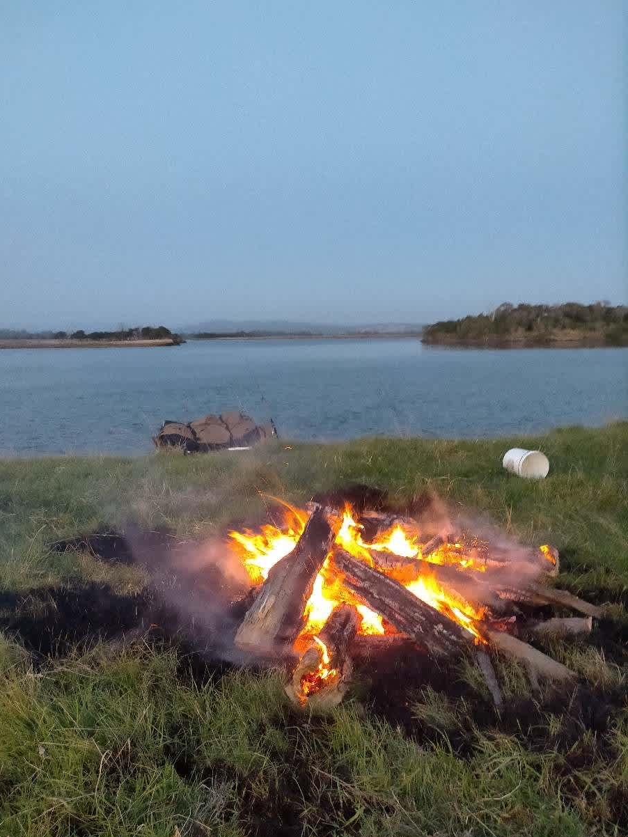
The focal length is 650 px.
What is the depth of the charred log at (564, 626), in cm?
382.4
